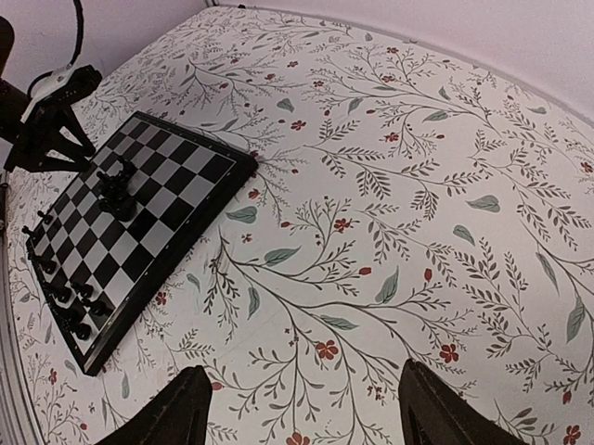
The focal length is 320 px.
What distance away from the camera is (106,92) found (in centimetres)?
58.7

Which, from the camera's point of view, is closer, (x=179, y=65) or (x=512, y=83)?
(x=512, y=83)

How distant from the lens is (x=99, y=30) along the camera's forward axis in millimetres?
599

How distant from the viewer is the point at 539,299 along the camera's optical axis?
0.192m

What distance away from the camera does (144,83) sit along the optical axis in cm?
53.6

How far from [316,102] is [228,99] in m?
0.132

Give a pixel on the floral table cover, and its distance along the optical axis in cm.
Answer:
(390, 185), 27.9 cm

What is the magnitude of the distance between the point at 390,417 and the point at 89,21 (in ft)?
3.112

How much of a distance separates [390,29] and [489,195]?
344mm

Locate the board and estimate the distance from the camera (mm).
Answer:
(176, 209), 306 mm

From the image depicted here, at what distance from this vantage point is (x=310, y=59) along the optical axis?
422mm

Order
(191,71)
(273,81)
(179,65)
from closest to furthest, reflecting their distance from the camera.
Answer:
1. (273,81)
2. (191,71)
3. (179,65)

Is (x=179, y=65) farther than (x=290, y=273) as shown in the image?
Yes

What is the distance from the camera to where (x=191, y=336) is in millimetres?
250

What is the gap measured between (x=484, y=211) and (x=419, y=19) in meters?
0.324

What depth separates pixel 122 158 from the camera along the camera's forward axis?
14.11 inches

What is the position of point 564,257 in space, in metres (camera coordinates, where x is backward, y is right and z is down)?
(-0.200, 0.225, 0.031)

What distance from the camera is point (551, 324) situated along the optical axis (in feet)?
0.589

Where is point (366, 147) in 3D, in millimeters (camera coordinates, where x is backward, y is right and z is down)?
(-309, 68, -73)
